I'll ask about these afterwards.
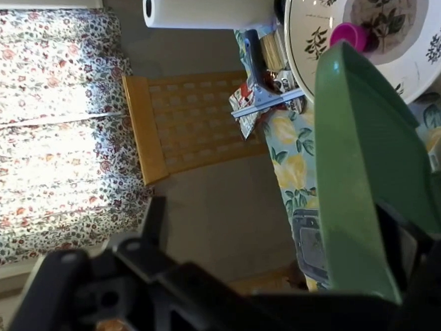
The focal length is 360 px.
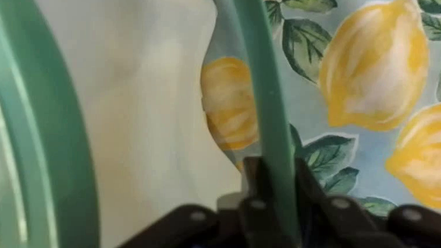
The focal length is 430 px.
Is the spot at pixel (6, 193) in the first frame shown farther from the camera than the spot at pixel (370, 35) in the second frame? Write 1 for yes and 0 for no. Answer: 1
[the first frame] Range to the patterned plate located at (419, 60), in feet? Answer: 1.8 feet
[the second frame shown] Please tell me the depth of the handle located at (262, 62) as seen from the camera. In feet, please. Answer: 0.5 feet
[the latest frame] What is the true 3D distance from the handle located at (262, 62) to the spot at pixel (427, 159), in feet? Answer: 0.6 feet
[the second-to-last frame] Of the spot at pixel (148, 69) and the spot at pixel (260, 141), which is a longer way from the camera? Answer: the spot at pixel (148, 69)
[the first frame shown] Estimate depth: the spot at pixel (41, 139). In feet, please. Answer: 4.7 feet
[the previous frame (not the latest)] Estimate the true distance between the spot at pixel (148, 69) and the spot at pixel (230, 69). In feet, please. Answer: 1.5 feet
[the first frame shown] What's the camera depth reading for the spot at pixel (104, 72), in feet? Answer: 5.3 feet
